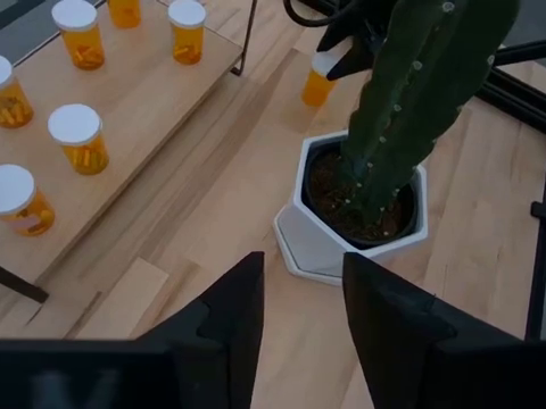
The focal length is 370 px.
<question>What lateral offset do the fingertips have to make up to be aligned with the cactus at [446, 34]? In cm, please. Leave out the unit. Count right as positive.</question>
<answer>+7.9</answer>
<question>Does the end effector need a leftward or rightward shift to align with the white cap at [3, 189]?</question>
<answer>left</answer>
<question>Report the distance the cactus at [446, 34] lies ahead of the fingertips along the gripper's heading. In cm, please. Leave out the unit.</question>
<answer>11.4</answer>
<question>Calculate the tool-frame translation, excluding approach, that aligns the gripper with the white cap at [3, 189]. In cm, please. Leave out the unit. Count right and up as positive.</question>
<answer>[-23.7, -3.4]</answer>
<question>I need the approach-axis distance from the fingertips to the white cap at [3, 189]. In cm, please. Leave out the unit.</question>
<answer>19.3</answer>
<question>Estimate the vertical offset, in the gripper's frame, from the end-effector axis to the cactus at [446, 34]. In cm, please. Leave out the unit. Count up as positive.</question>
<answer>+7.5</answer>
